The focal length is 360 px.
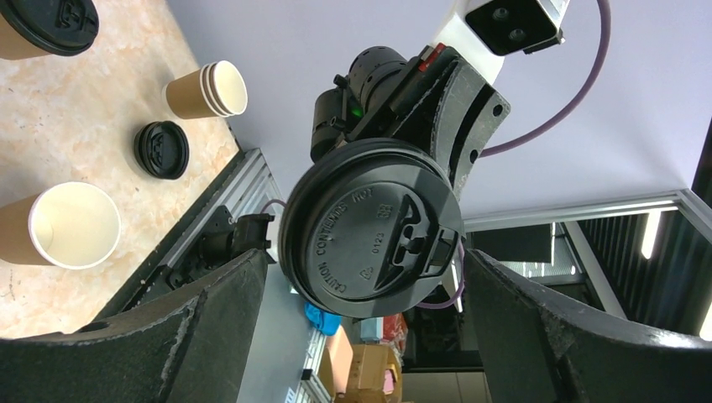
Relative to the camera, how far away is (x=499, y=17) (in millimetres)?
210

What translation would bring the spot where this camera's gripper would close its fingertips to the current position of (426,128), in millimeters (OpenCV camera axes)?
(40, -66, 80)

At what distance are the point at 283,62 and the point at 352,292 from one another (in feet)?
2.29

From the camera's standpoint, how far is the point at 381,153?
0.15 meters

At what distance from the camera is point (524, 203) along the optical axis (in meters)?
0.88

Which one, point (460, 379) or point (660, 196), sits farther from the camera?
point (460, 379)

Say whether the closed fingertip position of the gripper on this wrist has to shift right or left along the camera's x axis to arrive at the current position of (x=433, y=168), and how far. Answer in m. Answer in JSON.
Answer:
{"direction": "right", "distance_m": 0.032}

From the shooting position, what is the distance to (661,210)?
821 millimetres

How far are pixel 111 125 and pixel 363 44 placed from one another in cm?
46.3

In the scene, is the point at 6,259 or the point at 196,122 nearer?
the point at 6,259

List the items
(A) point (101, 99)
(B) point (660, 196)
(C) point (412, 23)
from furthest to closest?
(B) point (660, 196) > (C) point (412, 23) > (A) point (101, 99)

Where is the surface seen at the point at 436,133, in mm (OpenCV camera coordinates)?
(43, -40, 213)

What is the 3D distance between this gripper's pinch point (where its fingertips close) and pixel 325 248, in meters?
0.02

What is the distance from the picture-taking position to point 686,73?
655 mm

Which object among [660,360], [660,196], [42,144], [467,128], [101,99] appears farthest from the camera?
[660,196]

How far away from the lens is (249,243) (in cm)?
58.2

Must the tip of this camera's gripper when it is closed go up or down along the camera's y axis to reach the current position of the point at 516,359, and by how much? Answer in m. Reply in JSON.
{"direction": "down", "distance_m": 0.022}

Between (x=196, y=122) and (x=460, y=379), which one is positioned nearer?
(x=196, y=122)

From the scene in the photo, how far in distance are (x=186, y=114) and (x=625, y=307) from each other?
4938 mm

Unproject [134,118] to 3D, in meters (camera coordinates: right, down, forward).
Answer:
(-0.349, -0.127, 0.551)

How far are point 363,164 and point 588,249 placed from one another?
5.27m

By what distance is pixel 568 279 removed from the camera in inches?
175.63

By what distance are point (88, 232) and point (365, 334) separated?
3.71 m

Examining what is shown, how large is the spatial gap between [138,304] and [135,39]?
0.41 meters

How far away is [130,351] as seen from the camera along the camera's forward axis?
2.47 inches

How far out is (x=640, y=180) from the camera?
80.1cm

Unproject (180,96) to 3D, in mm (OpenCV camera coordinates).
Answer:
(-302, -175, 598)
